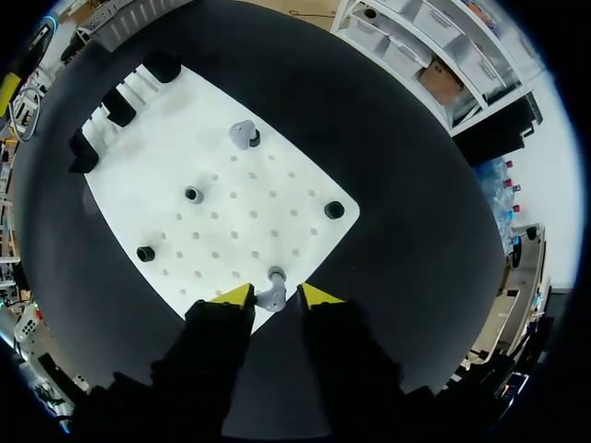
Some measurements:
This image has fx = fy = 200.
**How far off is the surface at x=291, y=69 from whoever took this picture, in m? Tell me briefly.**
The range from the camera to the surface at x=291, y=69 is 0.158 m.

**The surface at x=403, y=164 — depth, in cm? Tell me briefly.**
The estimated depth of the surface at x=403, y=164 from the camera is 15.9 cm.

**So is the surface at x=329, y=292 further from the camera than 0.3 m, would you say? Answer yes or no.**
No.

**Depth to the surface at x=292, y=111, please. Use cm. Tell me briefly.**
Measured from the camera, the surface at x=292, y=111 is 15.2 cm away.

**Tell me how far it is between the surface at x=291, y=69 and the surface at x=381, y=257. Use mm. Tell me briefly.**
Going straight from the surface at x=291, y=69 to the surface at x=381, y=257 covers 199 mm.

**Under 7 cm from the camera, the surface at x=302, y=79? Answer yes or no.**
No.

